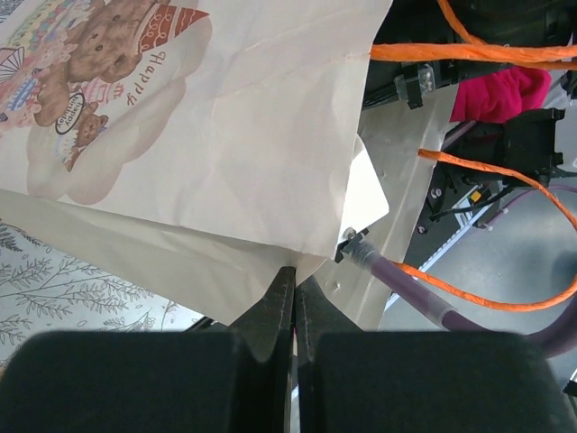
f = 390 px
Q1. What's the depth of pixel x=297, y=164 in this frame? Answer in a sentence.
A1. From where the picture was taken, pixel x=297, y=164 is about 4.7in away.

Q2. In this picture, how far from the camera is pixel x=260, y=173? Answer in a sentence.
A2. Relative to the camera, pixel x=260, y=173 sits at a depth of 4.9in.

Q3. which one is more distant pixel x=165, y=203 or pixel x=4, y=267
Answer in a sentence.
A3. For pixel x=165, y=203 versus pixel x=4, y=267, the deeper object is pixel x=4, y=267.

Q4. For this image, is the camera closer to pixel x=215, y=216 or not, when compared with pixel x=233, y=311? Reply YES or NO.
A4. YES

Q5. Estimate the distance that separates pixel x=165, y=203 and pixel x=4, y=267. Answer in a sentence.
A5. The direct distance between pixel x=165, y=203 and pixel x=4, y=267 works out to 10.3in.

Q6. How far does pixel x=458, y=69 lie from the point of view of this shot? Answer in a sentence.
A6. The camera's distance to pixel x=458, y=69 comes out to 7.2in.

Q7. What's the as-the-crow-flies distance from pixel x=215, y=216 to pixel x=458, y=69? Tell me briefly.
A7. Straight-line distance, pixel x=215, y=216 to pixel x=458, y=69: 5.5in.

